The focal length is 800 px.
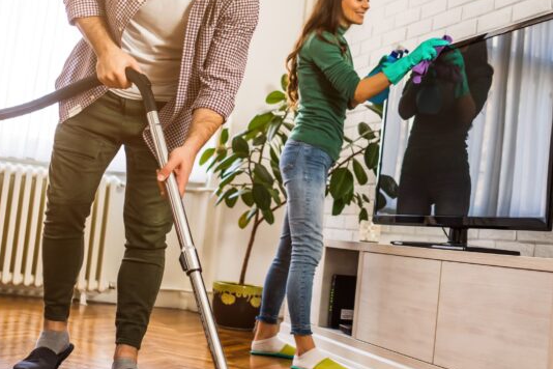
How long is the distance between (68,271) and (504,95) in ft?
5.04

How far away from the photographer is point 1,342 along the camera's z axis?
2786 millimetres

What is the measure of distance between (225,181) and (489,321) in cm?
210

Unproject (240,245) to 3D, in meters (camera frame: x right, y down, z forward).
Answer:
(-0.21, 0.36, 4.82)

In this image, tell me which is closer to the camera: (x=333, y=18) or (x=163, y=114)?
(x=163, y=114)

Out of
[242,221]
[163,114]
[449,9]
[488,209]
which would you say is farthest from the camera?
[242,221]

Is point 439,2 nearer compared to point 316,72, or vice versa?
point 316,72

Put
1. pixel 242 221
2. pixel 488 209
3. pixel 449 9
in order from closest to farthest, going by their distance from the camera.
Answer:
pixel 488 209 < pixel 449 9 < pixel 242 221

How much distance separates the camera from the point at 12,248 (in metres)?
4.39

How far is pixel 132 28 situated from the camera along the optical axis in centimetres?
215

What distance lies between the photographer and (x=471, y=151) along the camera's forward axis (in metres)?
2.84

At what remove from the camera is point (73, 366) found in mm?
2456

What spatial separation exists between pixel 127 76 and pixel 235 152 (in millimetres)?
2336

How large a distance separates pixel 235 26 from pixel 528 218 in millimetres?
1108

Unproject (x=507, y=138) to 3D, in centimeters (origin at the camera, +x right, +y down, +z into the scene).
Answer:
(77, -15, 265)

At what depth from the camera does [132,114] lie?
2188 mm

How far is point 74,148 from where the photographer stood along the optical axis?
2164 millimetres

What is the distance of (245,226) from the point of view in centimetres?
432

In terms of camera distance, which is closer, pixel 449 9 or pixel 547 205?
pixel 547 205

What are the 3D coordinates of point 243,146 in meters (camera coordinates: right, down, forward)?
(-0.17, -0.20, 4.22)

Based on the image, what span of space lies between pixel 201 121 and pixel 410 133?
4.54ft

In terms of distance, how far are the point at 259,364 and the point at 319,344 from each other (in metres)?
0.51

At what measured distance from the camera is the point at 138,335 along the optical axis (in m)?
2.18
